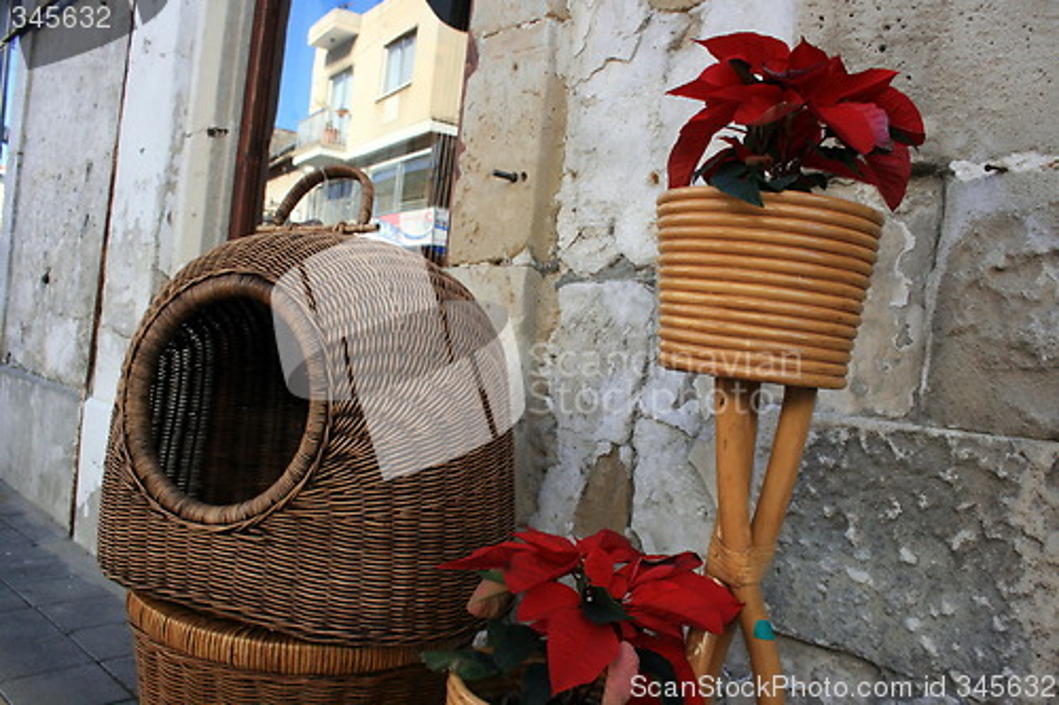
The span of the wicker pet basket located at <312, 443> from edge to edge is 0.47 meters.
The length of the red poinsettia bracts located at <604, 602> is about 0.26 meters.
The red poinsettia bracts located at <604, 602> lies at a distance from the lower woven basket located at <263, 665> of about 0.46 meters.
